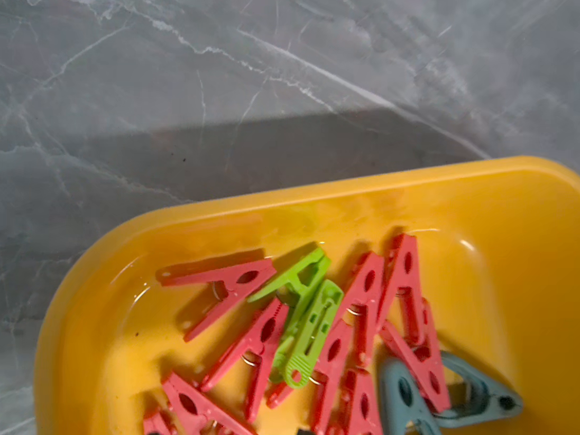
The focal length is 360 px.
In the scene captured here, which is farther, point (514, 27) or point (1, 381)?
point (514, 27)

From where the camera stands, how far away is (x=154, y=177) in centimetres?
18.2

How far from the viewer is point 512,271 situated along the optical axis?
0.702ft

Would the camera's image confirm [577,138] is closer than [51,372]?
No

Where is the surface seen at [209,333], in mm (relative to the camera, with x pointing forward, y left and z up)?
(172, 42, -56)

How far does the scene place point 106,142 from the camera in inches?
6.97

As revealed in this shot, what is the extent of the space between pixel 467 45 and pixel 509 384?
0.209 m

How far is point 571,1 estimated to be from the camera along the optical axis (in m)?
0.321

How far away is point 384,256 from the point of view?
212 millimetres

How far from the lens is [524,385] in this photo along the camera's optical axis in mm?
210

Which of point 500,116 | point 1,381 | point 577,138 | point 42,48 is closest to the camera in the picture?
point 1,381

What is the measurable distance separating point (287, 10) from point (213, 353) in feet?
0.646

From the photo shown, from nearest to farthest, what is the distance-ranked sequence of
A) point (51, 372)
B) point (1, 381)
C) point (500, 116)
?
point (51, 372) → point (1, 381) → point (500, 116)

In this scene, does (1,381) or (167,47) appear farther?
(167,47)

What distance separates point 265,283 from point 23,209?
0.125 m

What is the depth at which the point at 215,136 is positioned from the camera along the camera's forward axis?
19.9 centimetres

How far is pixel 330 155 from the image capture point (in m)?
0.222

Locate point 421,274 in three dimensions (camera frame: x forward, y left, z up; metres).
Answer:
(0.220, -0.074, -0.032)

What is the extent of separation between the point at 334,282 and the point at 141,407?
0.378 ft

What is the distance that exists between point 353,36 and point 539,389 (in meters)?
0.218

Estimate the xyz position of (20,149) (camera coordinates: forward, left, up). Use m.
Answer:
(0.162, 0.135, 0.032)

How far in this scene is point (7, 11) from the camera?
0.568ft

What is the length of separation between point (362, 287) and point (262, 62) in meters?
0.136
